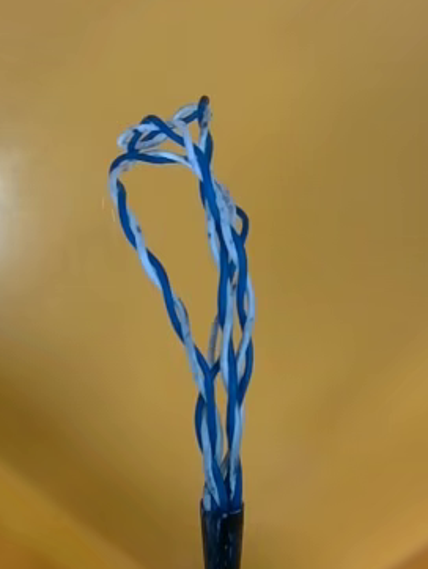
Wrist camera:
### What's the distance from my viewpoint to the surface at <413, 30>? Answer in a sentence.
The depth of the surface at <413, 30> is 157 millimetres.

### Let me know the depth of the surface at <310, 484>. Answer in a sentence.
The estimated depth of the surface at <310, 484> from the camera is 206 millimetres.

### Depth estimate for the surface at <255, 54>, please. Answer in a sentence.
From where the picture was taken, the surface at <255, 54> is about 158 millimetres away.

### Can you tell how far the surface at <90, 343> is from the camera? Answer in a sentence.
The distance from the camera to the surface at <90, 343> is 185 millimetres.

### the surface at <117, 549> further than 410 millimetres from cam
no

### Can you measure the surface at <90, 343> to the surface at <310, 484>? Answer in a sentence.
The distance separating the surface at <90, 343> and the surface at <310, 484> is roughly 88 millimetres.

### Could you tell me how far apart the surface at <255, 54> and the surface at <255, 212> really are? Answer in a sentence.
The surface at <255, 54> and the surface at <255, 212> sit about 40 millimetres from each other.

